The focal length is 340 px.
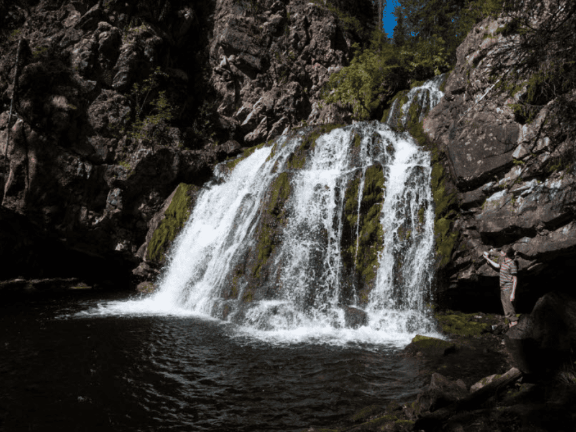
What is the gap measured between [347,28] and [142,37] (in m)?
14.2

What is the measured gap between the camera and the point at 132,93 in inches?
699

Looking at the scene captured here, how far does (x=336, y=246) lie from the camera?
11.5m

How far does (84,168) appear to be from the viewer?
15.6m

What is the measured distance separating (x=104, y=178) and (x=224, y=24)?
14.3 meters

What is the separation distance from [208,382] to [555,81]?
9.06 meters

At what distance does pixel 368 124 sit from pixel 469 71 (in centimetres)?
456

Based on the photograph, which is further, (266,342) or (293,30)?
(293,30)

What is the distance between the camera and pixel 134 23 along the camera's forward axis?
18579mm

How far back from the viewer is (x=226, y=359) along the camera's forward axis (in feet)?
24.1

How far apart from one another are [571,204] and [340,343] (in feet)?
21.7

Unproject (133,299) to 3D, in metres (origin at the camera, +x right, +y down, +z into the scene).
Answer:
(-6.49, 3.54, 14.28)

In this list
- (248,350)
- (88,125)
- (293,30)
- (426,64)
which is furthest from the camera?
(293,30)

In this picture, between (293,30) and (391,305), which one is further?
(293,30)

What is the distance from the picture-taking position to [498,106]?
10362 mm

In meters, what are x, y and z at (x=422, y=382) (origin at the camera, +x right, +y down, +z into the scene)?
(2.45, 3.03, 6.14)

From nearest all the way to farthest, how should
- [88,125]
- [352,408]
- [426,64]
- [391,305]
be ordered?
[352,408]
[391,305]
[88,125]
[426,64]

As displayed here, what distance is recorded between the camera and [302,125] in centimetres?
2206

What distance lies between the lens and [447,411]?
3962 mm

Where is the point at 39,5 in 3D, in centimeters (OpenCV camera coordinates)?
(-1334, -1128, 1822)

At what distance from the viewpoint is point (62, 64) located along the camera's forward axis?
1612 cm

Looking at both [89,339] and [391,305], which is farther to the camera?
[391,305]

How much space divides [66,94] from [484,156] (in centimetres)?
1756
